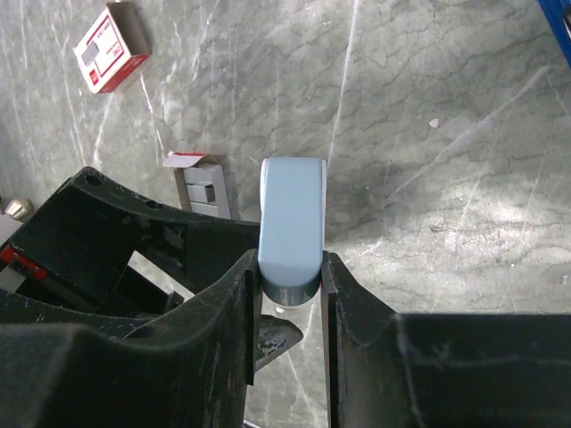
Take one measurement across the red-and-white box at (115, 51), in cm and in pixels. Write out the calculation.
True span ≈ 4.0 cm
Edges: (92, 27), (134, 70)
Apparent span = √((134 − 92)² + (70 − 27)²) = 60 px
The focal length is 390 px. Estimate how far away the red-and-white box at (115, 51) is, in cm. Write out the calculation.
Distance from the camera = focal length × true span / apparent span = 390 × 4.0 / 60 = 26.0 cm
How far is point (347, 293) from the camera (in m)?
0.099
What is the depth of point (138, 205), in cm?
20.7
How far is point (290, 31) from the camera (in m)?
0.199
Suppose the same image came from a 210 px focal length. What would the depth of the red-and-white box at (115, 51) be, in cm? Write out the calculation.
Distance from the camera = focal length × true span / apparent span = 210 × 4.0 / 60 = 14.0 cm
